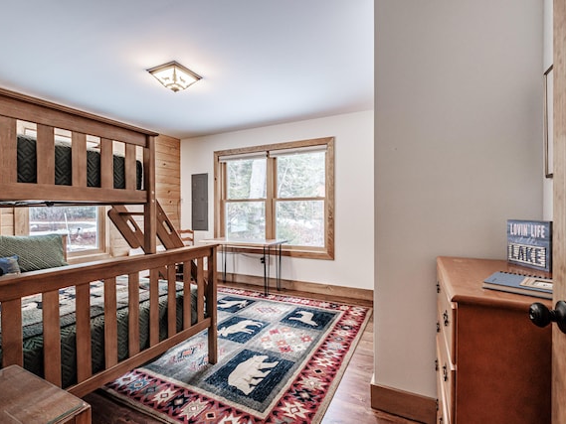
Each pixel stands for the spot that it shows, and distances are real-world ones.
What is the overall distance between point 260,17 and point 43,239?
245cm

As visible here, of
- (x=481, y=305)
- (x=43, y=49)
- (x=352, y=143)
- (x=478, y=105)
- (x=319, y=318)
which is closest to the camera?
(x=481, y=305)

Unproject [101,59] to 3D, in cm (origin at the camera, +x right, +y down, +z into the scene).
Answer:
(-146, -123, 230)

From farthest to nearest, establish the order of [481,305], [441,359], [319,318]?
[319,318], [441,359], [481,305]

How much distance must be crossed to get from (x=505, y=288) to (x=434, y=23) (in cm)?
137

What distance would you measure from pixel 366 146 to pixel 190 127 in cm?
253

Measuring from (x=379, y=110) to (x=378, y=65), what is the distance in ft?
0.82

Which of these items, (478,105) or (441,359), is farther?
(478,105)

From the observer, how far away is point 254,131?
4309 mm

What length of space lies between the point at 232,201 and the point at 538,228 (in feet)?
12.7

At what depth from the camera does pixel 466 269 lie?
119 centimetres

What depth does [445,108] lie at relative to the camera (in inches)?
58.5

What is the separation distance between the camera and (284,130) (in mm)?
4103

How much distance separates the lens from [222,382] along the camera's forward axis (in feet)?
6.08

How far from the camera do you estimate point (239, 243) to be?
3730 mm

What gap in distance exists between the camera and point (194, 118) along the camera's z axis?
3833 millimetres

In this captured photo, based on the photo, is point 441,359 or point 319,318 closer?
point 441,359

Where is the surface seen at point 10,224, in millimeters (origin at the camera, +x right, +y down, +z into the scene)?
(-2812, 133, 2928)

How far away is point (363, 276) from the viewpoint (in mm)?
3663

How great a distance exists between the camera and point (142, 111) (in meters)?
3.54

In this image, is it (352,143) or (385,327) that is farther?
(352,143)

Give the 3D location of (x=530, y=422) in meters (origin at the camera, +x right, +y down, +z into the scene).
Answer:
(0.64, 0.55, 0.77)

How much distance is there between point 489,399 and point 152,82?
3186mm
